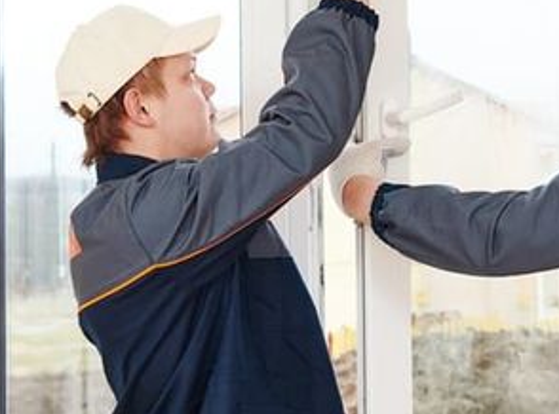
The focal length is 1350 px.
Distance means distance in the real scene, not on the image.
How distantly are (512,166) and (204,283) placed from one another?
1.87 ft

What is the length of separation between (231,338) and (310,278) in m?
0.52

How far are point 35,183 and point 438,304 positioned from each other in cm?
82

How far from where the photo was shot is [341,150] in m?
1.79

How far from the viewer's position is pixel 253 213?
173cm

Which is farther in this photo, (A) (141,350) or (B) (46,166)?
(B) (46,166)

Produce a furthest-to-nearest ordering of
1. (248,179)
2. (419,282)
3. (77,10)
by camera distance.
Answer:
(77,10)
(419,282)
(248,179)

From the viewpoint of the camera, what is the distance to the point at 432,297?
6.69 ft

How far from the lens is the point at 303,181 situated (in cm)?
174

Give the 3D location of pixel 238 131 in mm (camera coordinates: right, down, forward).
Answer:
(-71, -131, 2365)

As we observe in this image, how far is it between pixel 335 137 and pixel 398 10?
0.30 meters

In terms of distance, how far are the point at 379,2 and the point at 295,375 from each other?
55 cm

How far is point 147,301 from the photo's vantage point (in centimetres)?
182

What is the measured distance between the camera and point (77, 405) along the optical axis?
2.45 metres

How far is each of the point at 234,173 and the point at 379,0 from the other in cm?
39

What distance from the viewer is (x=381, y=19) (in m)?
1.95

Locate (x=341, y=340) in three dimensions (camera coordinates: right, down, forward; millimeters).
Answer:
(108, 233, 2354)

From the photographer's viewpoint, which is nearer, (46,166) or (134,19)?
(134,19)

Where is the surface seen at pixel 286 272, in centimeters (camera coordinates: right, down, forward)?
(1, 9, 194)

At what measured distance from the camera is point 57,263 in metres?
2.46

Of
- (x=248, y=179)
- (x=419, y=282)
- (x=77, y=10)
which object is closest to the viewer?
(x=248, y=179)

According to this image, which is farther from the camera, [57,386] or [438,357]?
[57,386]

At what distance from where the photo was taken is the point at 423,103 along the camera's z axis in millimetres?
2025
